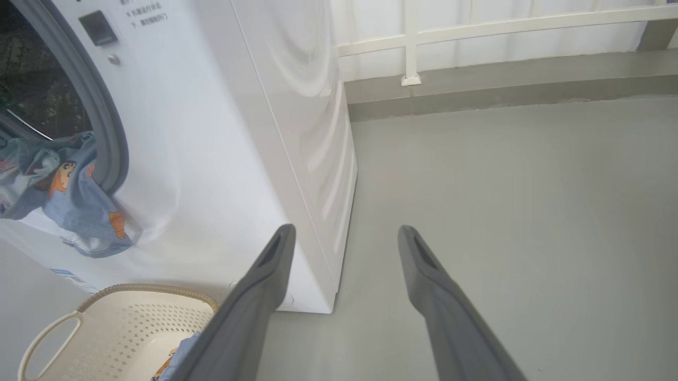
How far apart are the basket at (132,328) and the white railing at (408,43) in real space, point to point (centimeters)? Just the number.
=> 118.2
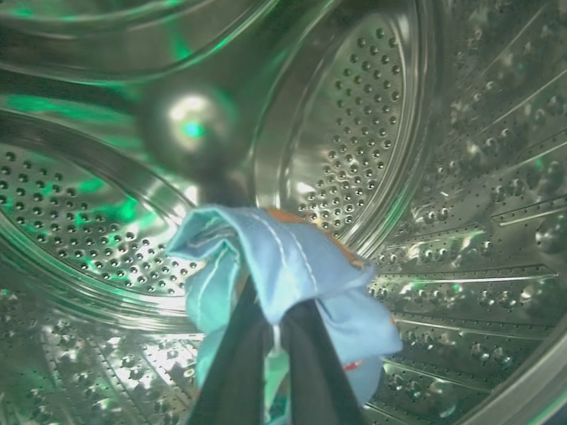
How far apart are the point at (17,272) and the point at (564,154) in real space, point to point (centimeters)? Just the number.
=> 51.8
